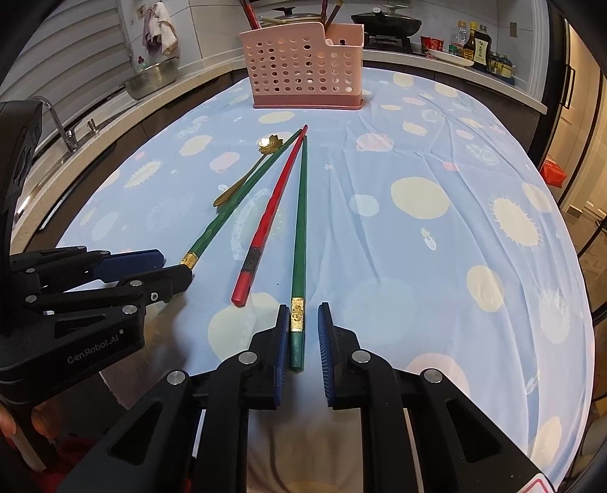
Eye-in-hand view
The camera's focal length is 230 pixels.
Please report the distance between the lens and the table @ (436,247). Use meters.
About 0.144 meters from the camera.
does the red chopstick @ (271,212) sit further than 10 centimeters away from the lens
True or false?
true
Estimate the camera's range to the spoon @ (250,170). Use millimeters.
Approximately 215 millimeters.
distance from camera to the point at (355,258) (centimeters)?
Maybe 14.5 centimeters.
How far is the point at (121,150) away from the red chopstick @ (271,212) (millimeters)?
My estimate is 565 millimeters.
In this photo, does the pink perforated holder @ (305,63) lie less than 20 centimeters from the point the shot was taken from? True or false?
false
